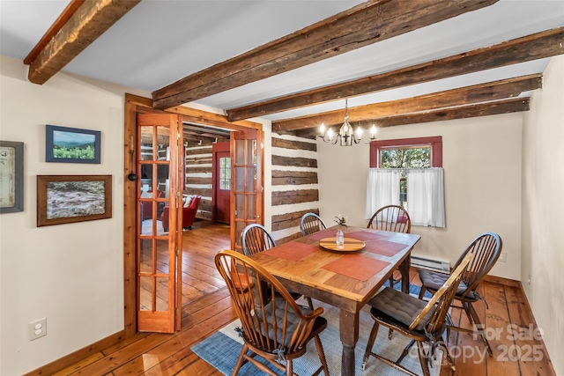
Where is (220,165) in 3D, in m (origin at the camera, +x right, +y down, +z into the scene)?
(-1.75, -0.66, 7.43)

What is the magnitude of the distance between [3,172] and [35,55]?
798 millimetres

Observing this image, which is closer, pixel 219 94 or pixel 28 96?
pixel 28 96

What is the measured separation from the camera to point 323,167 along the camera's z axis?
16.0ft

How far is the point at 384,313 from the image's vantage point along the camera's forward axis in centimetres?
183

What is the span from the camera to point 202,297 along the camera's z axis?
3141 mm

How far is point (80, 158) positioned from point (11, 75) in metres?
0.65

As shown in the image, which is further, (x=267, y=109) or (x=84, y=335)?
(x=267, y=109)

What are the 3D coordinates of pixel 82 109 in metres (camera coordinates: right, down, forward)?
(-1.59, -0.63, 2.07)

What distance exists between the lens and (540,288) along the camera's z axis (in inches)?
89.5

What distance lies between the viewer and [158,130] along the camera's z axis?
2.66 meters

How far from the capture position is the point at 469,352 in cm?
214

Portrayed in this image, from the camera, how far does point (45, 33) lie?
1453mm

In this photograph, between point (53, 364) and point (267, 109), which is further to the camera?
point (267, 109)

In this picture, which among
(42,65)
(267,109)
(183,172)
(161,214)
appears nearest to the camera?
(42,65)

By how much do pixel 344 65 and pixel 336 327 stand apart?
7.55 feet

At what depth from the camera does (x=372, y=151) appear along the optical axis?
4.31 m

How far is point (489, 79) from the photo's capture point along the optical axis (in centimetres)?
232

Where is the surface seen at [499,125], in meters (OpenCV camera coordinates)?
(2.79, -0.80, 3.33)

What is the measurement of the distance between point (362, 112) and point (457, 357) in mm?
2536

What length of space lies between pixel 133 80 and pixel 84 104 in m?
0.42

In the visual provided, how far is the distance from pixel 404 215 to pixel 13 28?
434 cm

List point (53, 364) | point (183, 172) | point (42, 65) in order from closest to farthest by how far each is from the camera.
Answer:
point (42, 65), point (53, 364), point (183, 172)
